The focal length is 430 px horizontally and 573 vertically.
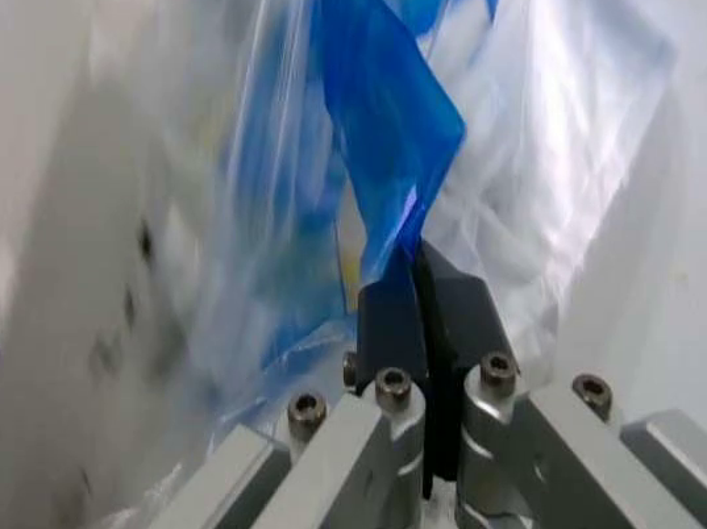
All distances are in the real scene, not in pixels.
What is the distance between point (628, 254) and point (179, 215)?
28.1 cm

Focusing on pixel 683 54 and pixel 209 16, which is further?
pixel 209 16

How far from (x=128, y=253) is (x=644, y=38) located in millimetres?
335

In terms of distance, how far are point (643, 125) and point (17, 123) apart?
0.53 metres

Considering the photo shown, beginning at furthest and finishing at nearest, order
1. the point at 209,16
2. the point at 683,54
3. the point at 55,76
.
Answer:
the point at 55,76
the point at 209,16
the point at 683,54

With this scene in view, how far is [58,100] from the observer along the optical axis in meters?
0.40

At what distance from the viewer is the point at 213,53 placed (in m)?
0.28

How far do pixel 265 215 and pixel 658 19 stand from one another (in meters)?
0.23

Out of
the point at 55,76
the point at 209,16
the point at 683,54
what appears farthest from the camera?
the point at 55,76

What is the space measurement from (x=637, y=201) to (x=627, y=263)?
0.088 feet

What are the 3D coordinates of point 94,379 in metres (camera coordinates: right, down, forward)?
(-0.185, 0.062, 0.311)

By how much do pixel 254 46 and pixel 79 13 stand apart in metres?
0.22

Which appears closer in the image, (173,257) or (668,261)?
(668,261)

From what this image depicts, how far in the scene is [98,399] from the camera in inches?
12.13

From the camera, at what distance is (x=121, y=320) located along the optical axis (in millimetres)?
307

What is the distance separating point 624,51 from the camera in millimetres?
220

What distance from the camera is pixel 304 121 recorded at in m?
0.25

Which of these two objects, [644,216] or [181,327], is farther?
[181,327]

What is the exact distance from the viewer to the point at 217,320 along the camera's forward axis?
283 millimetres

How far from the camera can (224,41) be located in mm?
272

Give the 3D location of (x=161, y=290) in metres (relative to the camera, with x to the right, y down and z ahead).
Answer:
(-0.131, 0.013, 0.298)

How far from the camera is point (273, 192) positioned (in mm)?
264

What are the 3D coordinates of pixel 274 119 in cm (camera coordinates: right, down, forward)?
(-4.7, -6.6, 26.0)
